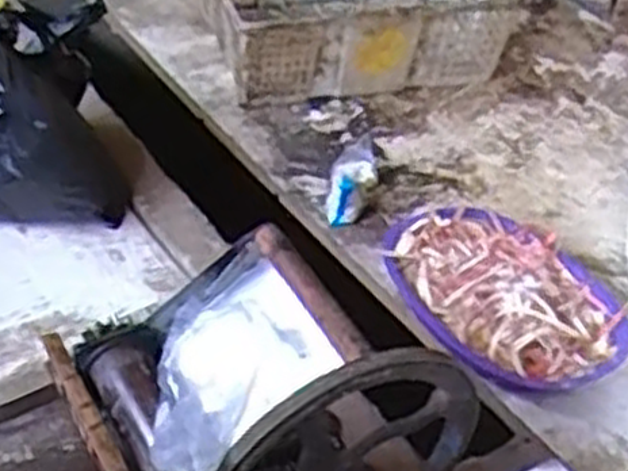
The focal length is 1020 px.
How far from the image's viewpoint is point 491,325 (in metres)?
1.147

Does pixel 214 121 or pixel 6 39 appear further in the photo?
pixel 214 121

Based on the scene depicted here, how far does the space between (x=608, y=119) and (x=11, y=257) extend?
941 mm

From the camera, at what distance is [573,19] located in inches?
73.00

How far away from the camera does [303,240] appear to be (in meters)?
1.497

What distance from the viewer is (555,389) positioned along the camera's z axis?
44.22 inches

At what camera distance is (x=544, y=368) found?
3.736ft

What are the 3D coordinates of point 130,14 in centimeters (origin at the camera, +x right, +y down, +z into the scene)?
(-32.0, -38.7, 175.5)

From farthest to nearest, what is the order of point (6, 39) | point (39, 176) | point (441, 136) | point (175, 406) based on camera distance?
point (441, 136)
point (39, 176)
point (6, 39)
point (175, 406)

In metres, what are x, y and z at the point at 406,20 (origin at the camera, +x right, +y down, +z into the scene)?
(0.139, -0.326, 1.561)

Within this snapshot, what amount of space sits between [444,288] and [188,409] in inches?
19.68

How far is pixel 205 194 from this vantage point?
156.1 cm

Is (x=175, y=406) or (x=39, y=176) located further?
(x=39, y=176)

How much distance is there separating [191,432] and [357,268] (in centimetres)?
57.5

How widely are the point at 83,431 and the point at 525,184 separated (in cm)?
86.8

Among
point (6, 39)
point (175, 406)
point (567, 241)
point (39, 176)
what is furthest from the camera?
point (567, 241)

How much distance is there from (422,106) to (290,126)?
0.745 ft

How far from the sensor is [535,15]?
1861 millimetres

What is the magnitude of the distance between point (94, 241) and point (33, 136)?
0.557ft

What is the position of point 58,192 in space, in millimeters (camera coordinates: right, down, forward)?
(-329, -55, 1292)

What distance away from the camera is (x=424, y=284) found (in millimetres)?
1209

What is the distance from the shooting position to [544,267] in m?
1.235

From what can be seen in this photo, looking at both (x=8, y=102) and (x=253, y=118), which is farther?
(x=253, y=118)
